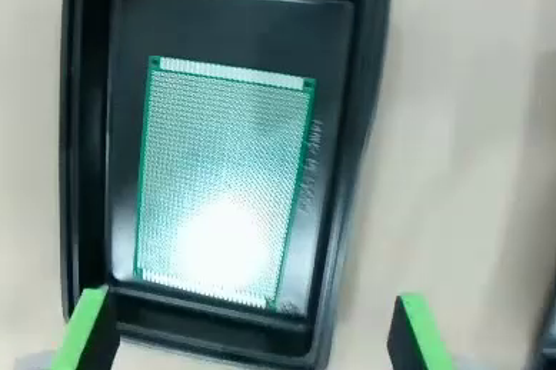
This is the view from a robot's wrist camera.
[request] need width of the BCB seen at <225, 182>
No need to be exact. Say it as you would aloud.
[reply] eight centimetres
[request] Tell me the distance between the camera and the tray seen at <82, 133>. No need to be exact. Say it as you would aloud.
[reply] twenty-three centimetres
